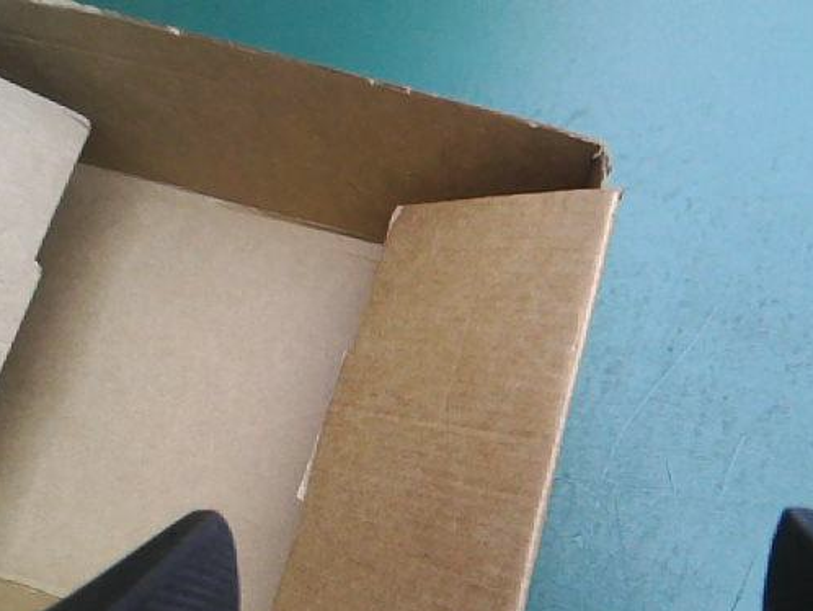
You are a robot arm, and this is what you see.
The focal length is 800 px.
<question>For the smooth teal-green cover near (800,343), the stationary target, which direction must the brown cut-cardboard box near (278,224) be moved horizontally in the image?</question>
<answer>Right</answer>
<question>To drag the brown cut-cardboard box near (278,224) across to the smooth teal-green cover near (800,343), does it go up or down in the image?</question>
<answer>Down</answer>
